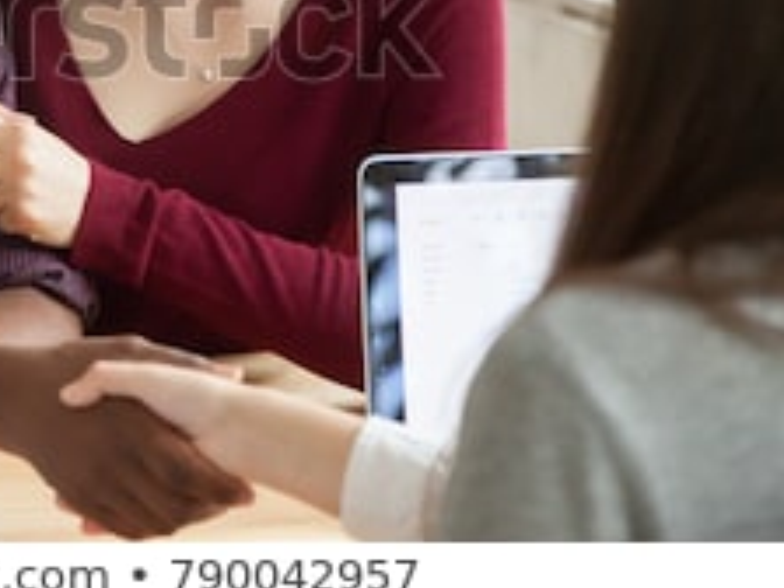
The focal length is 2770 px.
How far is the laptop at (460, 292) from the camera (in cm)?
154.5
